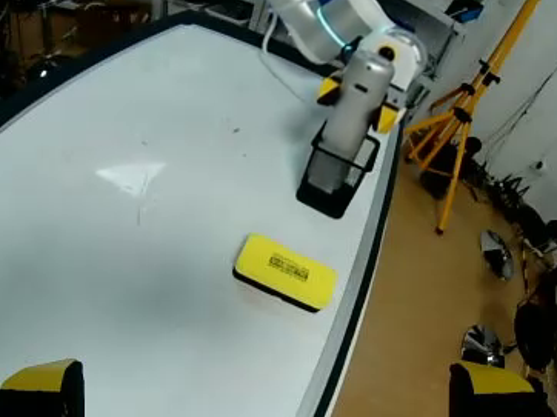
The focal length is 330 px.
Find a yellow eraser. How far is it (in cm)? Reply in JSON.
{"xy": [266, 265], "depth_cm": 34.8}
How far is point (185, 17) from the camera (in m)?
0.73
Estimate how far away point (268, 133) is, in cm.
51.6
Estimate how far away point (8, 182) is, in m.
0.33
